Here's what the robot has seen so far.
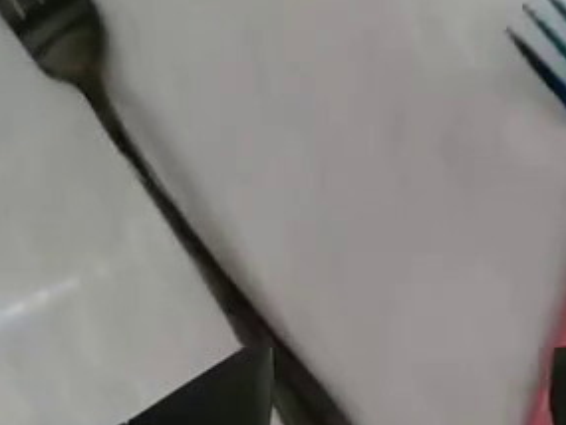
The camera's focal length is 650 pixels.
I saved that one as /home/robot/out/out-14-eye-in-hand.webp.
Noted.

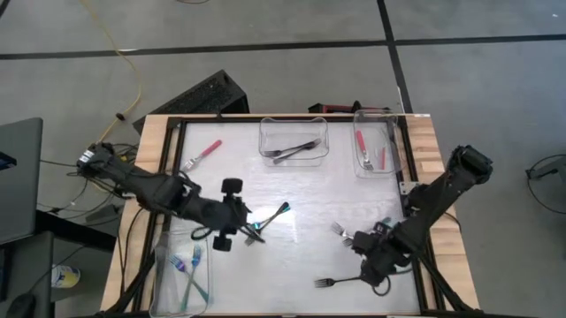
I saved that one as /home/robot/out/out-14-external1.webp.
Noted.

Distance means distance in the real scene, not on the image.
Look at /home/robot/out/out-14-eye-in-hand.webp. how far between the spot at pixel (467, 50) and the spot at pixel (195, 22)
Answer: 7.7cm
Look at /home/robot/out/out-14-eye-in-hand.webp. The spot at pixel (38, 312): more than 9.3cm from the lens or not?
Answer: Yes
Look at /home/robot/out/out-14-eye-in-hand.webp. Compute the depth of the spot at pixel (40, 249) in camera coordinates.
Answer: 21.5cm
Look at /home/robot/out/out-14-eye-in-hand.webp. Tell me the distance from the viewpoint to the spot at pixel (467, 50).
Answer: 17.5cm
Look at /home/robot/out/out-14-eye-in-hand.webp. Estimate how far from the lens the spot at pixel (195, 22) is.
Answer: 19.2cm
